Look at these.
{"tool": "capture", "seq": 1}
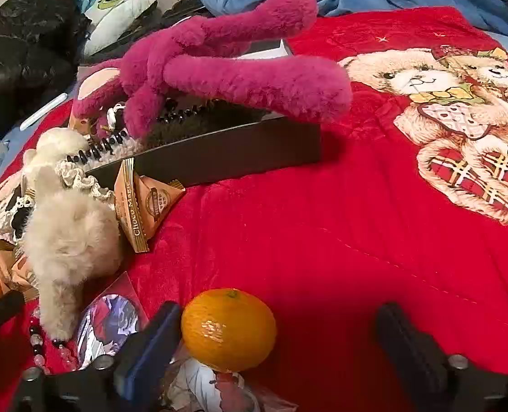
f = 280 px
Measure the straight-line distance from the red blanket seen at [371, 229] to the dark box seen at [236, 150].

9.7 centimeters

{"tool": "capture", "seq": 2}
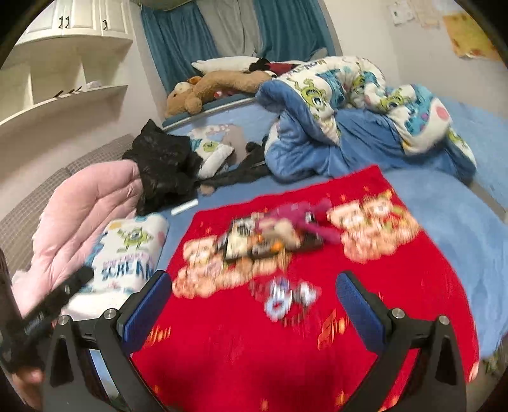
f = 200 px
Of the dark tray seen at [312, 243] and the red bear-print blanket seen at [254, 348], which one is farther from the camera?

the dark tray

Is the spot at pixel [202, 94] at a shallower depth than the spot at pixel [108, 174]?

no

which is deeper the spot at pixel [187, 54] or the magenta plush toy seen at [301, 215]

the spot at pixel [187, 54]

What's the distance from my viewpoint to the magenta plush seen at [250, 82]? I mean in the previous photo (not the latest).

14.0 centimeters

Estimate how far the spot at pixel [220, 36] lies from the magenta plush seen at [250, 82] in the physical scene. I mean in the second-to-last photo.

8.8 centimeters

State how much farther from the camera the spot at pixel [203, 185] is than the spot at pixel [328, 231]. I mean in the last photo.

62.5 centimeters

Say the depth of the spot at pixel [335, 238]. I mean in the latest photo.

53.4 centimeters

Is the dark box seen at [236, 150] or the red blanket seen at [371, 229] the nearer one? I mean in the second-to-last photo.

the red blanket

